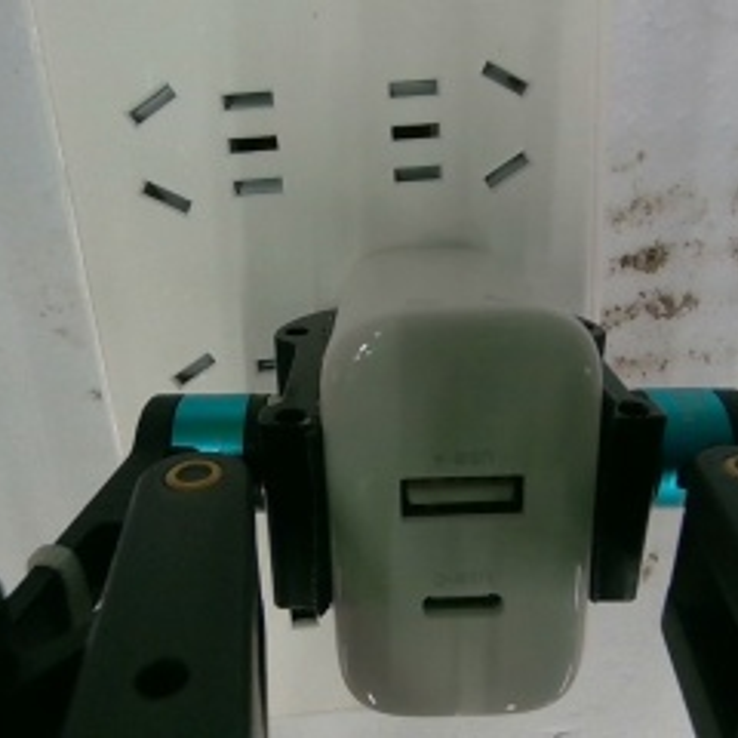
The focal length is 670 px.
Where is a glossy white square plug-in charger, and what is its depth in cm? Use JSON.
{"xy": [462, 367], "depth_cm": 7.2}
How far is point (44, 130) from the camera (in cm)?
12.6
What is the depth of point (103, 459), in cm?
14.7
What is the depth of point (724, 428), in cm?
8.6
